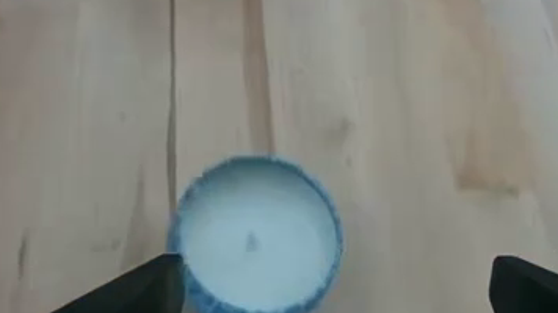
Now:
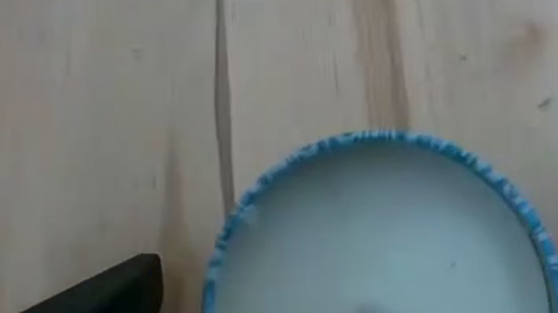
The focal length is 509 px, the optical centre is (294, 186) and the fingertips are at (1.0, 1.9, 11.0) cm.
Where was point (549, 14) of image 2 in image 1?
[353, 116]
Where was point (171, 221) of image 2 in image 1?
[137, 214]
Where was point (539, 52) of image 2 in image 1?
[347, 134]
